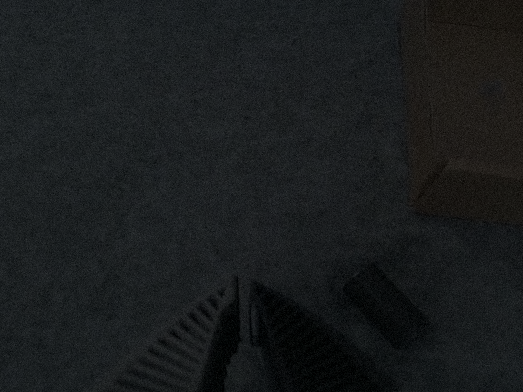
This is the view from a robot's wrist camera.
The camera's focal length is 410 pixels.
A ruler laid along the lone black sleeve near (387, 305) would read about 3 cm.
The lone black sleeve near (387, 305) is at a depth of 16 cm.
